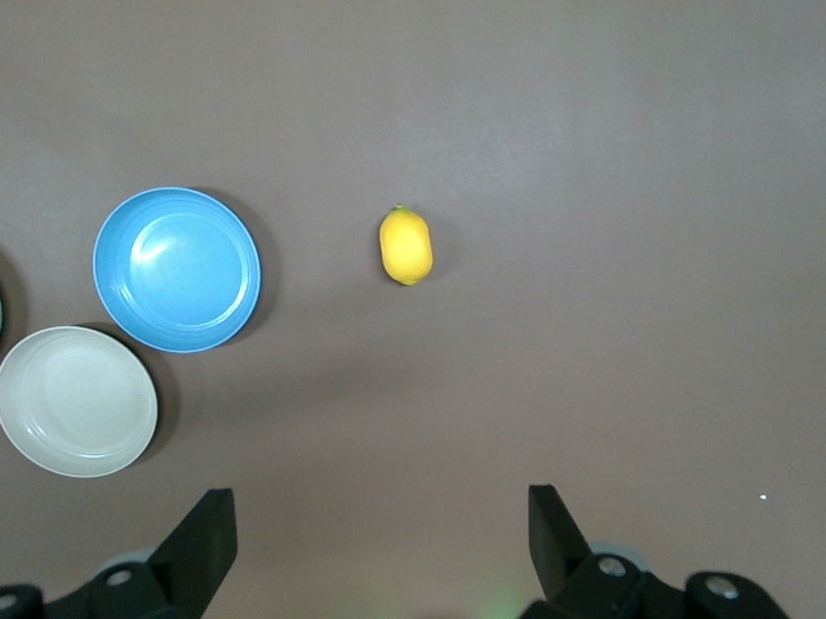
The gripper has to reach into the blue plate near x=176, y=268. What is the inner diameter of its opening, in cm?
18.4 cm

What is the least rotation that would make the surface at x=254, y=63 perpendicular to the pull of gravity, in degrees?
0 deg

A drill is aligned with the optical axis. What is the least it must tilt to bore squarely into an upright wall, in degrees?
80 deg

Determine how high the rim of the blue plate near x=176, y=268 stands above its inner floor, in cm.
1.7 cm

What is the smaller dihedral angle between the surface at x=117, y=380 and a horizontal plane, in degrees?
4 deg

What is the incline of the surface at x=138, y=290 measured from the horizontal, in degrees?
9 deg

